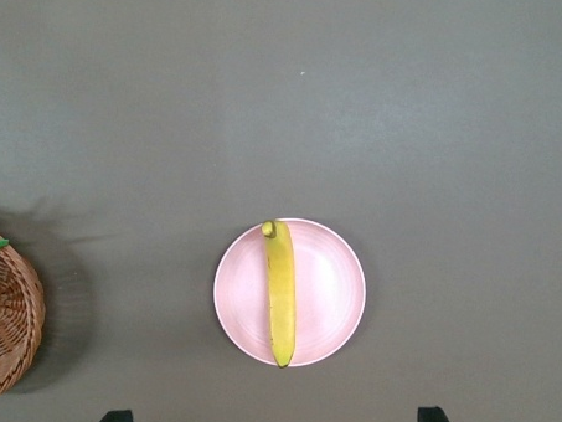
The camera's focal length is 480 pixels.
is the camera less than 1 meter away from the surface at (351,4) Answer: Yes.
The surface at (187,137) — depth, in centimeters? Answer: Approximately 63.3 centimeters.
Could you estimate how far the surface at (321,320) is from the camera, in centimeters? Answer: Approximately 63.7 centimeters.
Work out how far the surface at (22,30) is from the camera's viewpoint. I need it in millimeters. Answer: Approximately 630 millimeters.
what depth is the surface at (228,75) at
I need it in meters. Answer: Approximately 0.626 meters.
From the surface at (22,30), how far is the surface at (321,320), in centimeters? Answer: Approximately 53.0 centimeters.
